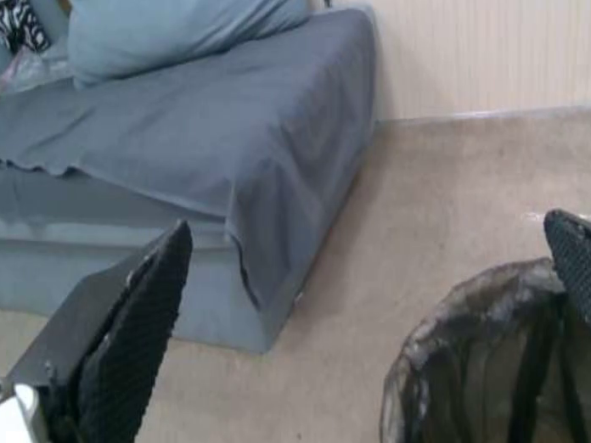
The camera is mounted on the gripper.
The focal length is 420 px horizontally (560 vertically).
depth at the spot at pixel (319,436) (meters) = 0.592
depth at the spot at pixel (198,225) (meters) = 0.601
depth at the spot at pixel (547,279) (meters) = 0.321
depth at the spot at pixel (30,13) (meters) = 1.418
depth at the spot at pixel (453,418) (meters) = 0.352
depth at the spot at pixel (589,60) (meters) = 1.018
